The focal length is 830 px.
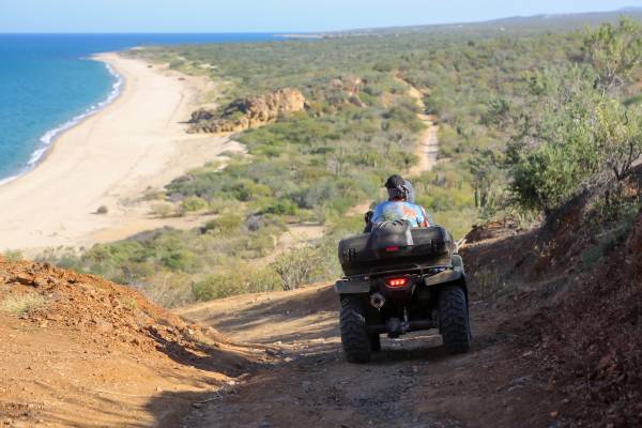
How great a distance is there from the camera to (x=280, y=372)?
837 centimetres

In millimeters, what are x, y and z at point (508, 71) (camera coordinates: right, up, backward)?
(15552, 11830, -69062)

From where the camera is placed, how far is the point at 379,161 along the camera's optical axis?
40281mm

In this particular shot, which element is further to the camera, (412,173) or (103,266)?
(412,173)

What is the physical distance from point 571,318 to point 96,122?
5779 cm

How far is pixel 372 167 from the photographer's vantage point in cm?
3950

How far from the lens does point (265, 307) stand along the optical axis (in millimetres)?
15711

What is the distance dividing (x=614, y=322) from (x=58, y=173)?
3943 centimetres

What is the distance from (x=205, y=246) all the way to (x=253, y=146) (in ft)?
73.9

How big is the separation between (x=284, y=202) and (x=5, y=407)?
84.3 ft

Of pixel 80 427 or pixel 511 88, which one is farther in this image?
pixel 511 88

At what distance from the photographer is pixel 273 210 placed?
102ft

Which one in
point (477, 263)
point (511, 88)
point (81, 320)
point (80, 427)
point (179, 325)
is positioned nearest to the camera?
point (80, 427)

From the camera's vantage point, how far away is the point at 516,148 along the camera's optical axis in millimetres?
18672

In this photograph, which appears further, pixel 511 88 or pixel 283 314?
pixel 511 88

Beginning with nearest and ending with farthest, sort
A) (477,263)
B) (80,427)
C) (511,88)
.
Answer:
(80,427), (477,263), (511,88)

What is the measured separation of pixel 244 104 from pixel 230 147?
11.8m

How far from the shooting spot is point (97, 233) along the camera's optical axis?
29484 millimetres

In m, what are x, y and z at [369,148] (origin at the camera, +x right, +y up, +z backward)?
(2.59, 3.50, -44.38)

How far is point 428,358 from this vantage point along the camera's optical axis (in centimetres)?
812

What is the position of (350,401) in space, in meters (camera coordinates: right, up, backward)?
(0.24, -1.55, -6.88)

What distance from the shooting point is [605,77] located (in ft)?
107

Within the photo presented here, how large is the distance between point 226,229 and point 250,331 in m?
14.3
